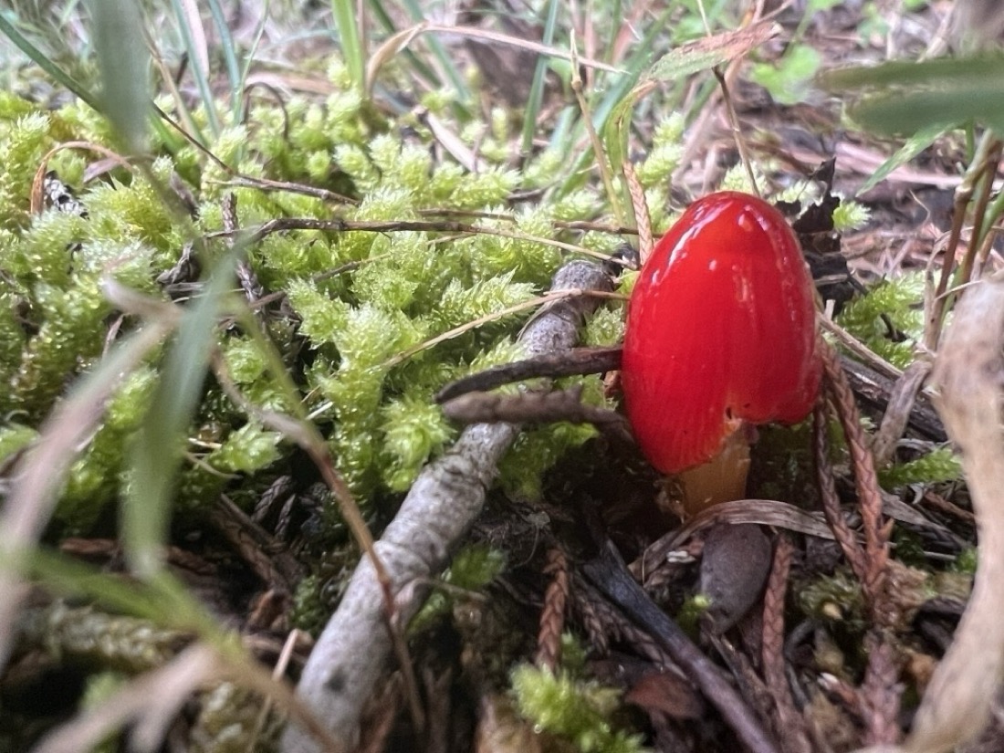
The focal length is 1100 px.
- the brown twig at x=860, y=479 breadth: 0.2 cm
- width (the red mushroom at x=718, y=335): 2.0 cm
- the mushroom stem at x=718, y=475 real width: 0.6 cm
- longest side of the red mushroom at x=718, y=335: 3.1 cm
